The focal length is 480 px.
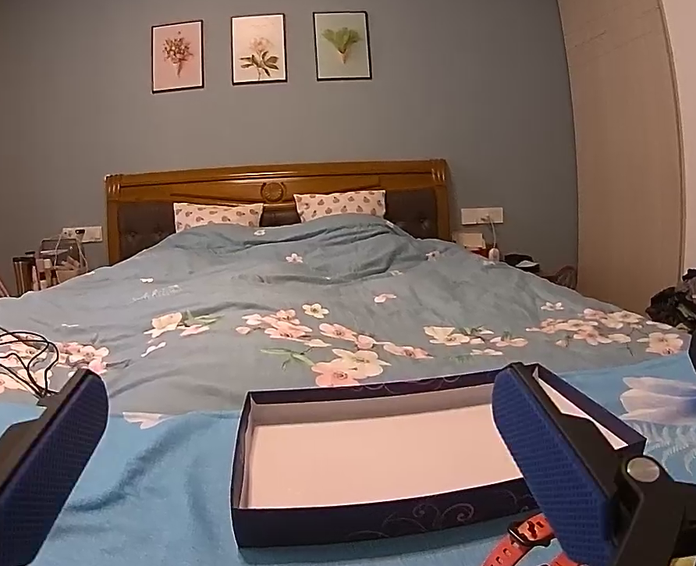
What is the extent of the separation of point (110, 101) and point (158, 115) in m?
0.306

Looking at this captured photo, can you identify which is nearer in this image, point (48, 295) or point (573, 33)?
point (48, 295)

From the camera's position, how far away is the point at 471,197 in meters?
2.573

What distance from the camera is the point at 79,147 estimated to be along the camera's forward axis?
2301 mm

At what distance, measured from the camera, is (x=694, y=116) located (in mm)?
1580

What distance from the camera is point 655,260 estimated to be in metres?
1.982

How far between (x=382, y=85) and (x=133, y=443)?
239.3 centimetres

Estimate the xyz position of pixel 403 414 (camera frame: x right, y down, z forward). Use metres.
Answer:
(0.055, 0.127, 0.453)

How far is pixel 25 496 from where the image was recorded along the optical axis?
0.216 ft

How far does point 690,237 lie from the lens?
5.675ft

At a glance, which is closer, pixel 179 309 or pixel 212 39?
pixel 179 309

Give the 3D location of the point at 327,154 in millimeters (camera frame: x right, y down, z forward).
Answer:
(-103, -671, 2453)

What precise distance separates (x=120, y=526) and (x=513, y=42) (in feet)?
9.506

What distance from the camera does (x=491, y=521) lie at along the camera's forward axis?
0.935 ft

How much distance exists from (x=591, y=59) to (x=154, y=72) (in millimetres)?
2447

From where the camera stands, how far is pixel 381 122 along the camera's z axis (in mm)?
2452

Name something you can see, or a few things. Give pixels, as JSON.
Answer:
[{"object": "floral bed", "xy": [294, 294]}]

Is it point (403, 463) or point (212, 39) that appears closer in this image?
point (403, 463)
